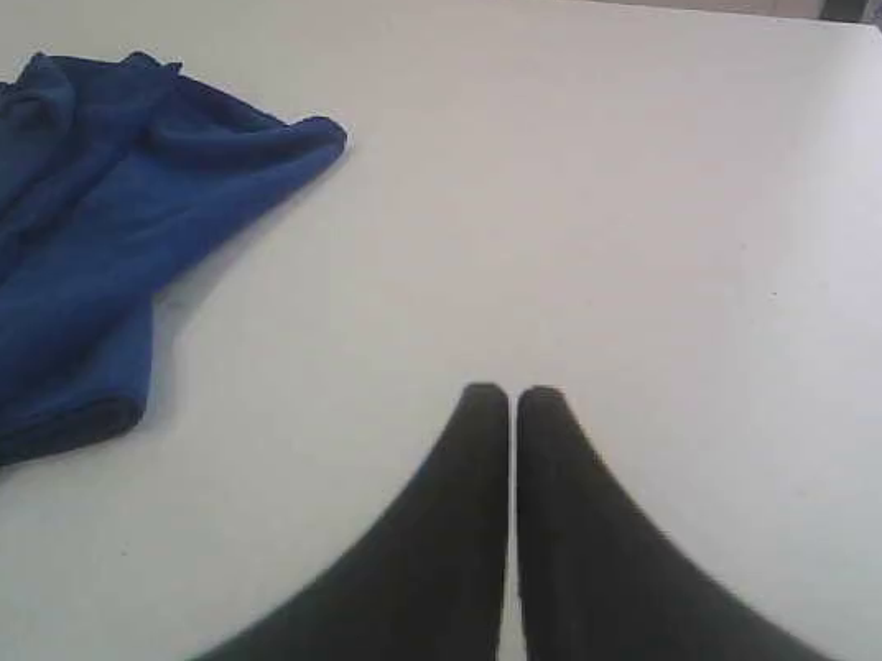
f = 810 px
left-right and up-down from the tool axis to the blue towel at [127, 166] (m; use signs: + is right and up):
[-0.20, -0.04]
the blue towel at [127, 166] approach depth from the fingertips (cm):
31
